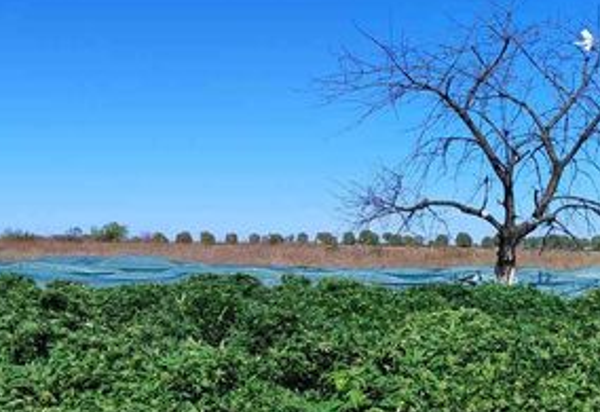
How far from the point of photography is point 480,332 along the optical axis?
140 inches

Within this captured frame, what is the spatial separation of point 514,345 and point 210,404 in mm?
1339

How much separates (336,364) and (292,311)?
135 cm

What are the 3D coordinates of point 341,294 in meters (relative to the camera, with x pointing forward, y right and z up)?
(6.15, 0.32, -0.70)

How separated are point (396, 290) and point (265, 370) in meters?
3.82

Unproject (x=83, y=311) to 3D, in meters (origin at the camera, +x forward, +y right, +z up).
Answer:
(5.10, -1.43, -0.70)

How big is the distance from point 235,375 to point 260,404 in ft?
0.87

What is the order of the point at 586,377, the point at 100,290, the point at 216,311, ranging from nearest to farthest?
the point at 586,377, the point at 216,311, the point at 100,290

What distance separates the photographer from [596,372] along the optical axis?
10.6ft

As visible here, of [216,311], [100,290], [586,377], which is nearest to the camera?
[586,377]

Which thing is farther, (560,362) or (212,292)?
(212,292)

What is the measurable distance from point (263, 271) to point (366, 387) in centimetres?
654

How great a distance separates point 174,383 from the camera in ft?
10.7

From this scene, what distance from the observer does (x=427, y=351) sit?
334 centimetres

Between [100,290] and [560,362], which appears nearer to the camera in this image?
[560,362]

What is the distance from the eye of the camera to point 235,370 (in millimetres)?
3389

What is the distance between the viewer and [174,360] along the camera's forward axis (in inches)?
133

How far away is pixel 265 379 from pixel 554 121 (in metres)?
8.71

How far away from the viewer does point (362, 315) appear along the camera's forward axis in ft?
17.1

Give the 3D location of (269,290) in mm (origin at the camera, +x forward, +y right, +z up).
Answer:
(6473, -255, -706)

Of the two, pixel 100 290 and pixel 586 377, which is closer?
pixel 586 377

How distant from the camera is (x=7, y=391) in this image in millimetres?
3377

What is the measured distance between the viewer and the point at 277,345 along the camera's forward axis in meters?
3.92
